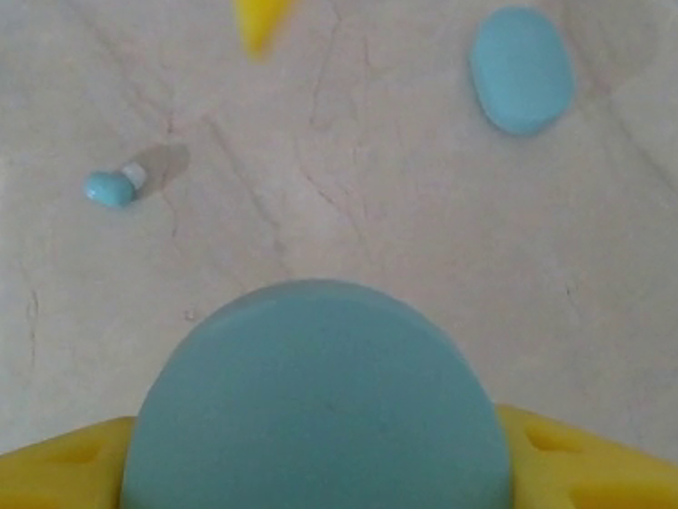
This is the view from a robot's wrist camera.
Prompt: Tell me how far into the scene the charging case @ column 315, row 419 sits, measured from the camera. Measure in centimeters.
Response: 7 centimeters

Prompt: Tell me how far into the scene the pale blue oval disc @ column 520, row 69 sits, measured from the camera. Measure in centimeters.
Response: 33 centimeters

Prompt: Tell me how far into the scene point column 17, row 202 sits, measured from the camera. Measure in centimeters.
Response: 32 centimeters

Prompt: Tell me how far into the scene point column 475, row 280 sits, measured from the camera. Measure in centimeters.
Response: 33 centimeters

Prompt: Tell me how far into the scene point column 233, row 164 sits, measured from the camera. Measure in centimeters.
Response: 33 centimeters

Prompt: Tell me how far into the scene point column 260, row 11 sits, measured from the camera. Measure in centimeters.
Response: 9 centimeters

